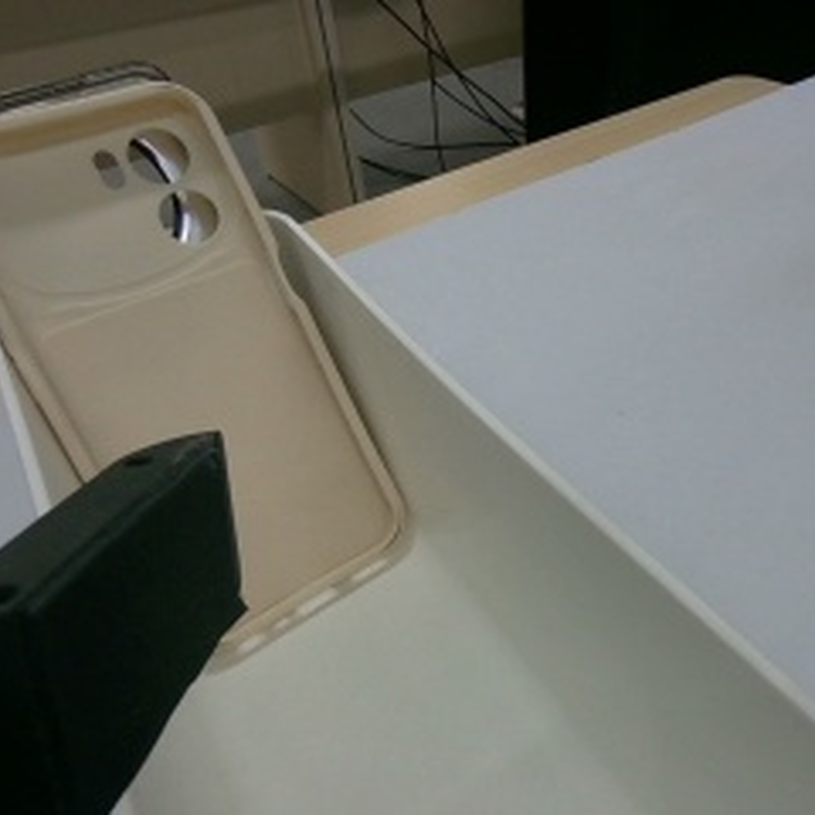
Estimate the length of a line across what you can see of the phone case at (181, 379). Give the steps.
True size ≈ 18.3 cm
Edges: (36, 89), (301, 617)
Apparent size = √((301 - 36)² + (617 - 89)²) = 591 px
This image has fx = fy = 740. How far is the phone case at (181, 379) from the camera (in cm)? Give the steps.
Distance from the camera = focal length × true size / apparent size = 740 × 18.3 / 591 = 22.9 cm
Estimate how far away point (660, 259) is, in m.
0.41
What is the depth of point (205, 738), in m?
0.21
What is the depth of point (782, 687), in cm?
11.8
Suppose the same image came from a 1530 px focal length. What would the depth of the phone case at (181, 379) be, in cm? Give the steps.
Distance from the camera = focal length × true size / apparent size = 1530 × 18.3 / 591 = 47.4 cm
